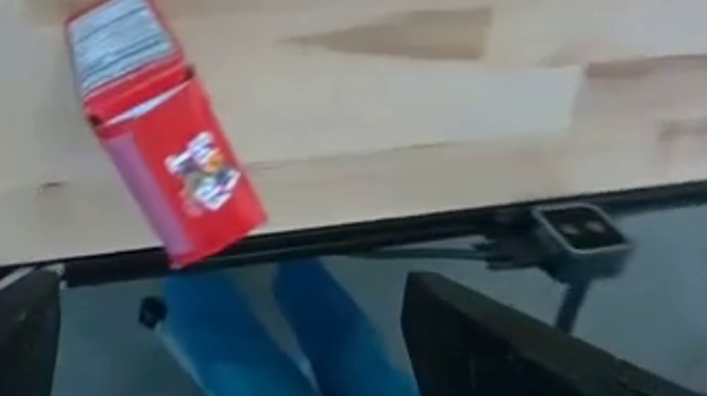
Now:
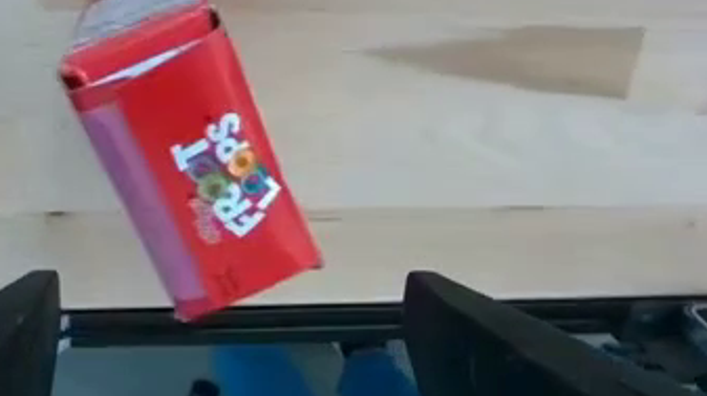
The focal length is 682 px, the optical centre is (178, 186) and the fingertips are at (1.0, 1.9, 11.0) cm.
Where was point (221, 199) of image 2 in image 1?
[201, 187]
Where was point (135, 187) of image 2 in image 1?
[143, 188]
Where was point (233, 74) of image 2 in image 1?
[204, 107]
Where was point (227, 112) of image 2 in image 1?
[201, 131]
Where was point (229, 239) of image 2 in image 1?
[208, 213]
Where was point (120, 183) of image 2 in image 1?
[132, 186]
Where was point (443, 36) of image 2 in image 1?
[343, 24]
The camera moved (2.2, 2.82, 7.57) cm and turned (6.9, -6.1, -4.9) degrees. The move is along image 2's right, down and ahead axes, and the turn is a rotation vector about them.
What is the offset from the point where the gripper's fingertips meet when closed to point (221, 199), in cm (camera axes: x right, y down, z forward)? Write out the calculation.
In image 1: (201, 187)
Lens distortion: small
Without the rotation = (201, 187) rotated by (-6.9, 6.1, 4.9) degrees = (271, 275)
Shift in y = 275 - 199 = 76 px
Pixels from centre = 275 - 186 = 89 px
Depth = (focal length * move down - pixels from centre * move ahead) / shift = (682 * 2.82 - 89 * 7.57) / 76 = (1923.24 - 673.73) / 76 = 1249.51 / 76 = 16.4 cm
Right of the camera = (x - centre x) * depth / focal length = (221 - 178) * 16.4 / 682 = 1.0 cm
Down from the camera = (y - centre y) * depth / focal length = (199 - 186) * 16.4 / 682 = 0.3 cm
From the fingertips = (right, down, depth) - fingertips = (1.0, 0.3, 16.4) - (1.0, 1.9, 11.0) = (0.0, -1.6, 5.4) cm
Between the fingers? no
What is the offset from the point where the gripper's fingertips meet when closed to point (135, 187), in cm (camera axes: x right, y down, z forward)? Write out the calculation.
In image 1: (143, 188)
Lens distortion: small
Without the rotation = (143, 188) rotated by (-6.9, 6.1, 4.9) degrees = (212, 271)
Shift in y = 271 - 187 = 84 px
Pixels from centre = 271 - 186 = 85 px
Depth = (focal length * move down - pixels from centre * move ahead) / shift = (682 * 2.82 - 85 * 7.57) / 84 = (1923.24 - 643.45) / 84 = 1279.79 / 84 = 15.2 cm
Right of the camera = (x - centre x) * depth / focal length = (135 - 178) * 15.2 / 682 = -1.0 cm
Down from the camera = (y - centre y) * depth / focal length = (187 - 186) * 15.2 / 682 = 0.0 cm
From the fingertips = (right, down, depth) - fingertips = (-1.0, 0.0, 15.2) - (1.0, 1.9, 11.0) = (-2.0, -1.9, 4.2) cm
Between the fingers? no
